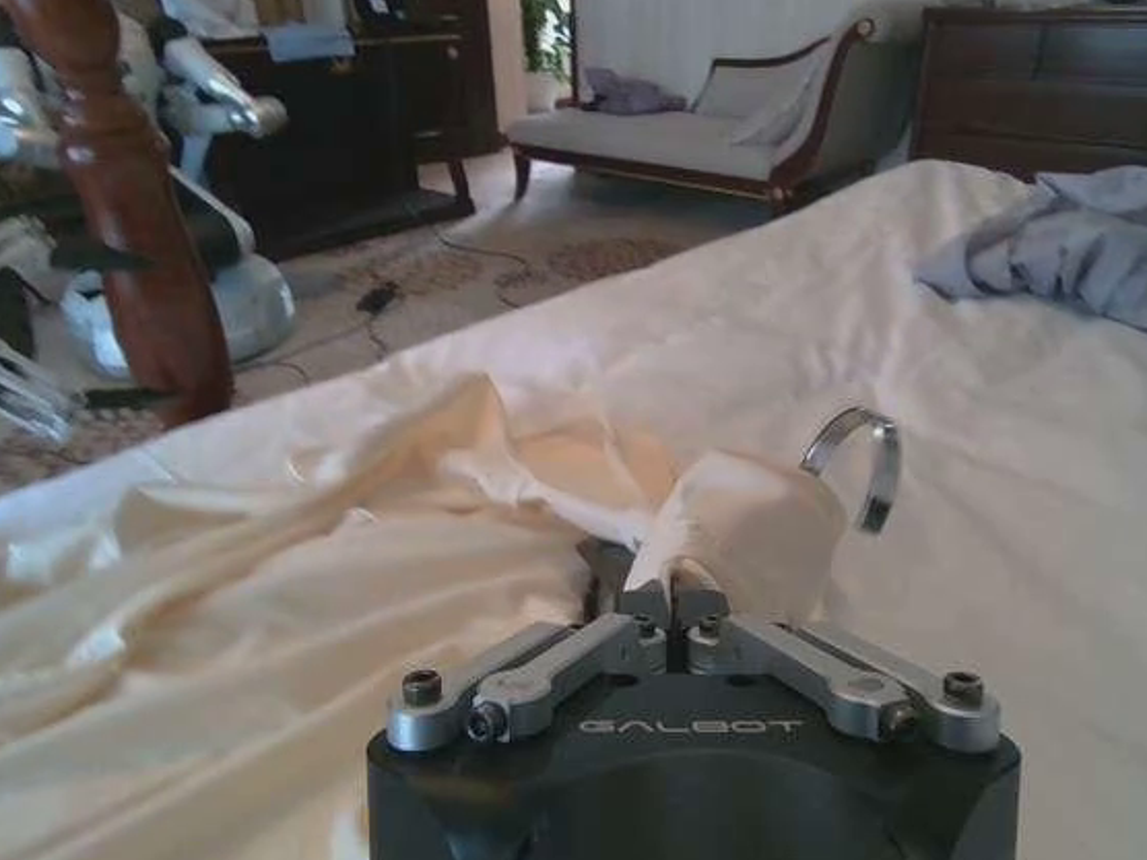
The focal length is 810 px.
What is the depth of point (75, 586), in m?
0.446
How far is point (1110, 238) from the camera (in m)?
0.839
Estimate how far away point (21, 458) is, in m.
1.856
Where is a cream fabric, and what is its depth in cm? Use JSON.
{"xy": [1084, 547], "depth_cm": 51.5}
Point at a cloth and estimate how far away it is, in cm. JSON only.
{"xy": [617, 93], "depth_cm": 379.2}
